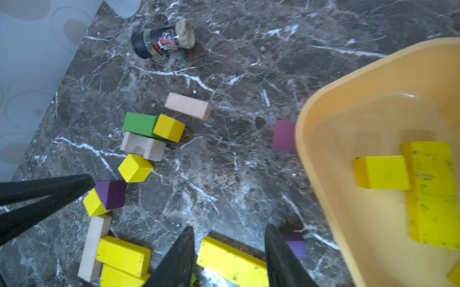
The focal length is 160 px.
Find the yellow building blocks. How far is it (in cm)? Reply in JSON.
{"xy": [381, 172], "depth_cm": 15.2}
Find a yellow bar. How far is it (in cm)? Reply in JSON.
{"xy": [231, 261], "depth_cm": 19.5}
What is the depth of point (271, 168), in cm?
21.5
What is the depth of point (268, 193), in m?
0.210
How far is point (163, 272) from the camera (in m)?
0.062
